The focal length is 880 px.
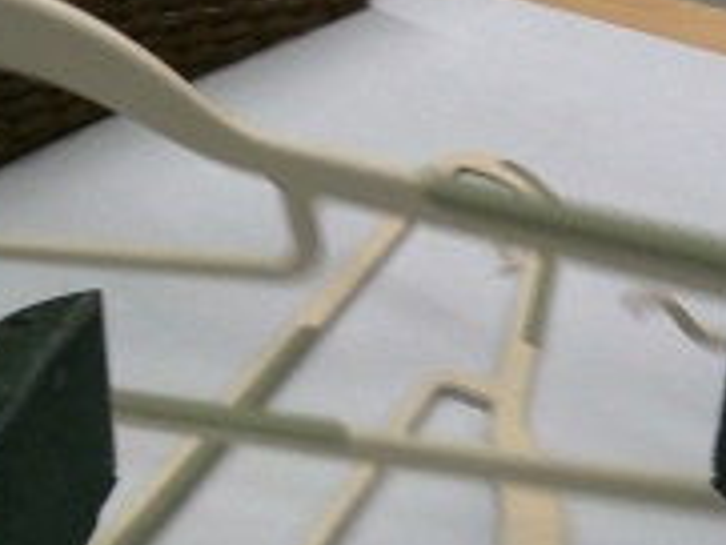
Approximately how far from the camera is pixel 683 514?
0.816 ft

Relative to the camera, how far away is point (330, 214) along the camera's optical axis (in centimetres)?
38.3

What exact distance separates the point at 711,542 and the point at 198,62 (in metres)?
0.366

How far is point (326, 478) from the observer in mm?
271

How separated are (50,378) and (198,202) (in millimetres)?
324

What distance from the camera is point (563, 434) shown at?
0.277 m

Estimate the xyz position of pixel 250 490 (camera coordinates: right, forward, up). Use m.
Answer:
(-0.035, 0.270, -0.068)

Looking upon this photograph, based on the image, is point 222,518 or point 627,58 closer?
point 222,518

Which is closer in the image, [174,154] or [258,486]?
[258,486]

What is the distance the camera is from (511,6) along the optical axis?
53.9 centimetres

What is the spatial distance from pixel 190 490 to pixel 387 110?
0.246 metres

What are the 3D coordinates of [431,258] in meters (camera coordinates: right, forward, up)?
(0.027, 0.353, 0.005)

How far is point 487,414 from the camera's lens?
28.6 centimetres

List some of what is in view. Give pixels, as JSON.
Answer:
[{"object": "held hanger", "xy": [98, 58]}]

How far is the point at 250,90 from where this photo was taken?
0.483m

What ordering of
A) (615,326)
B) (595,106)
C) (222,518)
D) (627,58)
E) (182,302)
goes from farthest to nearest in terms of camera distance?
1. (627,58)
2. (595,106)
3. (182,302)
4. (615,326)
5. (222,518)

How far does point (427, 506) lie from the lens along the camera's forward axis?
0.855ft

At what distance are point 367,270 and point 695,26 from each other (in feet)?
1.015
